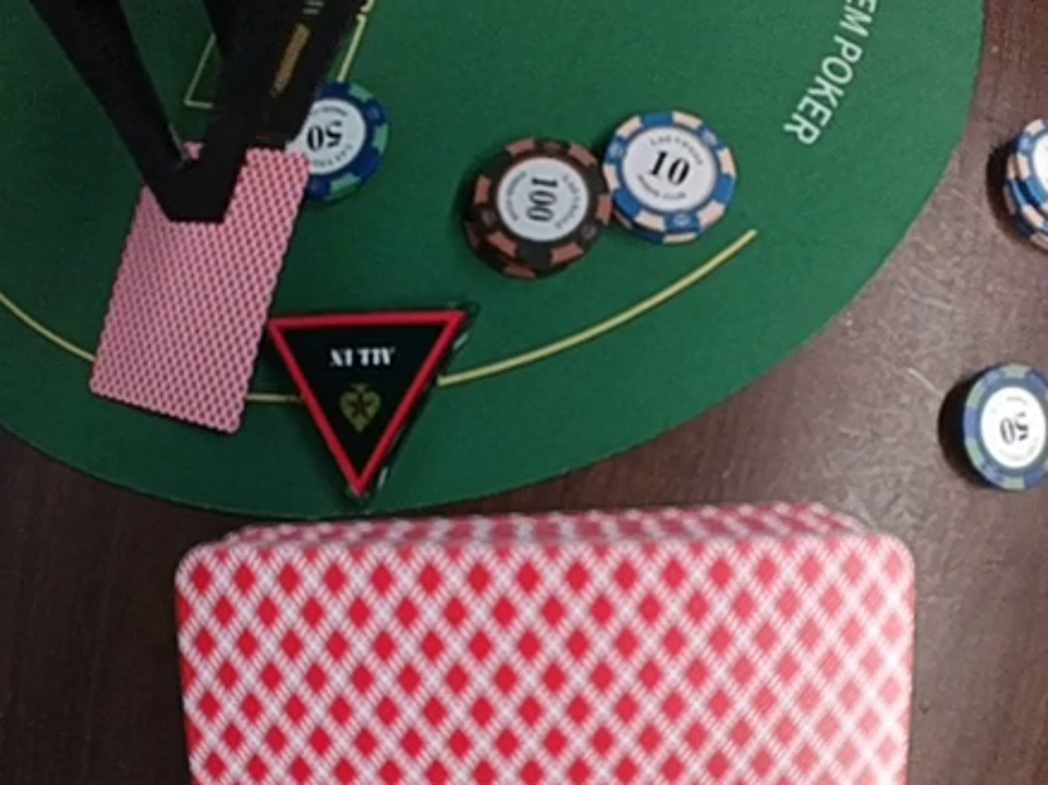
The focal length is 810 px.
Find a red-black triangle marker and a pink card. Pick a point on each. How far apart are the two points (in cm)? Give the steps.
Red-black triangle marker: at (367, 369), depth ≈ 22.7 cm
Pink card: at (192, 297), depth ≈ 23.1 cm
Gap in the image plane ≈ 6.4 cm
Depth gap = 23.1 - 22.7 = 0.4 cm
Straight-line distance = √(gap in the image plane² + depth gap²) = √(6.4² + 0.4²) = 6.4 cm
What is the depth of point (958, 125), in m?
0.236
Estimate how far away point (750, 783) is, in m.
0.063
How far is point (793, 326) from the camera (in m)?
0.236
